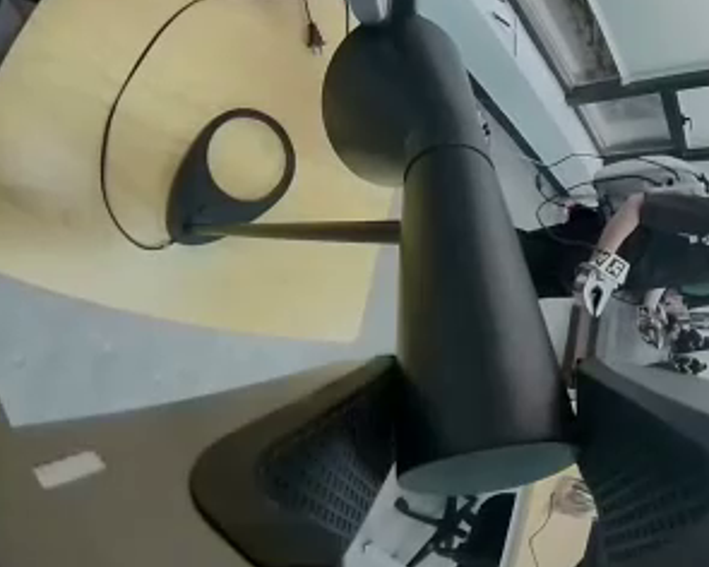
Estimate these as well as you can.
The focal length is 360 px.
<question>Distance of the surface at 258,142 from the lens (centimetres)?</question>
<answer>~52.0cm.</answer>
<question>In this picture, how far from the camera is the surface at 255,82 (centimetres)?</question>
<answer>~49.9cm.</answer>
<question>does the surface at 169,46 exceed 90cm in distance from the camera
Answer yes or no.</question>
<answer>No.</answer>
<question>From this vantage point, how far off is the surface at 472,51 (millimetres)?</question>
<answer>~1521mm.</answer>
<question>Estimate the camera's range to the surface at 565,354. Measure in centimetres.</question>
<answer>~292.6cm.</answer>
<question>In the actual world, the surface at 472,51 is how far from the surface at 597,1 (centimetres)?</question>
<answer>~73.0cm.</answer>
